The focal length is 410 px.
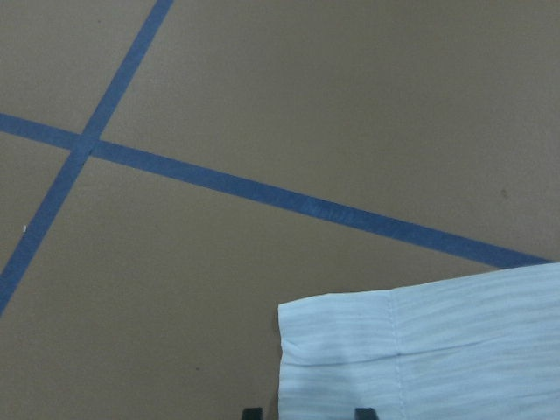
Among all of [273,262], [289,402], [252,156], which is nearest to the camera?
[289,402]

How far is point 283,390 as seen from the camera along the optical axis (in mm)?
165

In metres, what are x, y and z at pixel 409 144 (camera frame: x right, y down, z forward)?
(0.066, -0.035, 0.208)

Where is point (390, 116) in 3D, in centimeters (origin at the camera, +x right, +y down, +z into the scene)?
(5.8, -5.0, 21.5)

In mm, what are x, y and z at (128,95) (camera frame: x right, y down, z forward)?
(-83, -64, 223)

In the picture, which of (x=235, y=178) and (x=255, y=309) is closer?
(x=255, y=309)

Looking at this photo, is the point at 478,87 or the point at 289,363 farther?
the point at 478,87

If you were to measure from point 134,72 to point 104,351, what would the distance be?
0.149 metres

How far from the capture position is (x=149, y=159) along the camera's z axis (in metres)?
0.207

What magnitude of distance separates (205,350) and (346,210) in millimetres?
90

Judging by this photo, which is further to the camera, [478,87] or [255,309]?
[478,87]

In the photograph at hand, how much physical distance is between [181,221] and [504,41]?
0.207 metres

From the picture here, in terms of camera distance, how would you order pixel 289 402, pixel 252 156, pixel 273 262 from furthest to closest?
pixel 252 156, pixel 273 262, pixel 289 402

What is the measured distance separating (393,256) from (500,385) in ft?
0.216

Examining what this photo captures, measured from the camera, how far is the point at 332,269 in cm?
18.4

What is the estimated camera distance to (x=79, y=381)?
16.8 centimetres

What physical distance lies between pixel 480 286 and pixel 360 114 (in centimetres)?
10.3

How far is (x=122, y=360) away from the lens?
171 millimetres

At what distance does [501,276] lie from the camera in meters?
0.180

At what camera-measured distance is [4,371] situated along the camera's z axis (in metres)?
0.170

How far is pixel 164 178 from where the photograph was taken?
203 millimetres

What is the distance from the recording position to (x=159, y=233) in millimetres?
192
